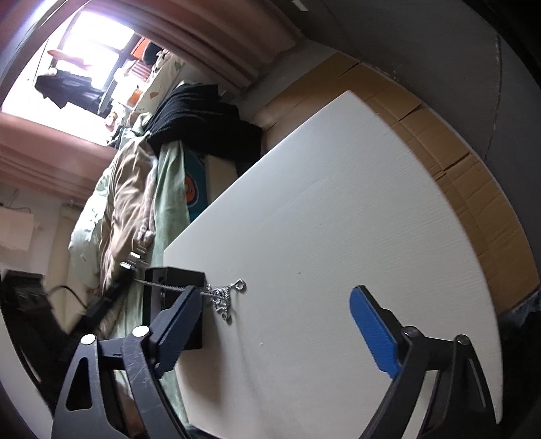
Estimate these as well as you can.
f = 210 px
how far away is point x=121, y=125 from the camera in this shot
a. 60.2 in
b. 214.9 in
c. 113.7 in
a

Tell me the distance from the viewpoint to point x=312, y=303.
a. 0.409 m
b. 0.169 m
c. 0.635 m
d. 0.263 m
b

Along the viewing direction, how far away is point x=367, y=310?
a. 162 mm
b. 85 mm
b

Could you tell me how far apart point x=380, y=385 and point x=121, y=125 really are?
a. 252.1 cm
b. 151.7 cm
a

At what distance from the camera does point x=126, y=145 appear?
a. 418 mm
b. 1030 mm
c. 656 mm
c

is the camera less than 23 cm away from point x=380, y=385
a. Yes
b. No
a

